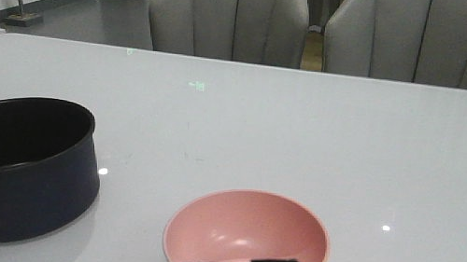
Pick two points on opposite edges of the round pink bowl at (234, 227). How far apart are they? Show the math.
Real size ≈ 13.3 cm
Opposite edges: (163, 241), (328, 241)
Apparent size = 328 - 163 = 165 px
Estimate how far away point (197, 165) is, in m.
0.580
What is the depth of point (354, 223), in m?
0.482
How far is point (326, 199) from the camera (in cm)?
51.7
